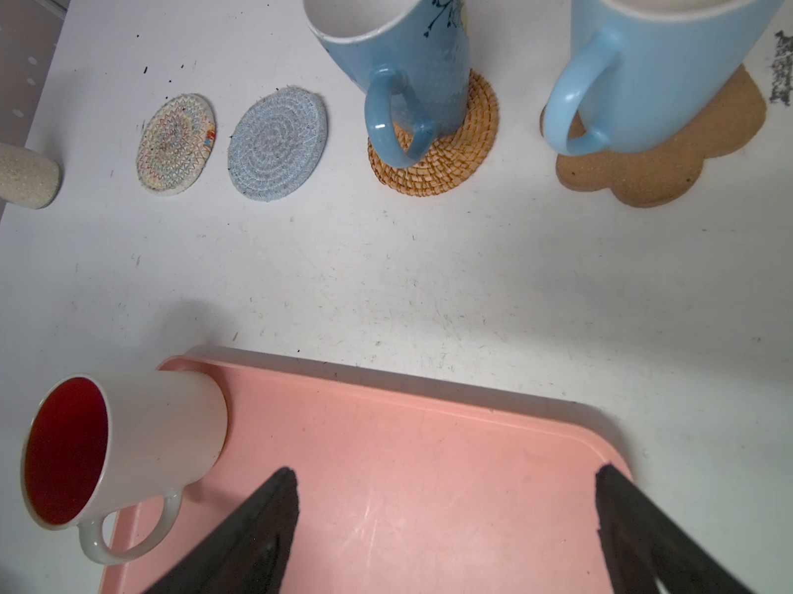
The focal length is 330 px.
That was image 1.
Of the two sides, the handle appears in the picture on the left.
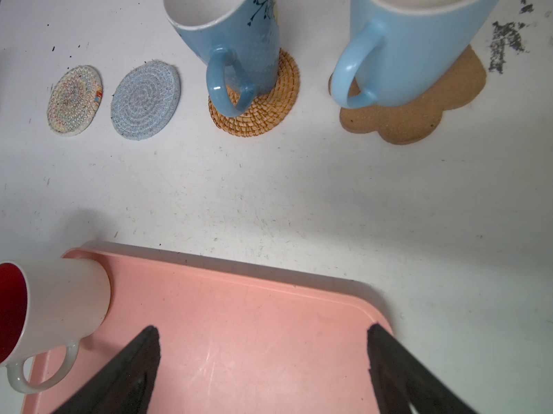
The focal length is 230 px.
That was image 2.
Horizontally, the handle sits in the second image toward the left.
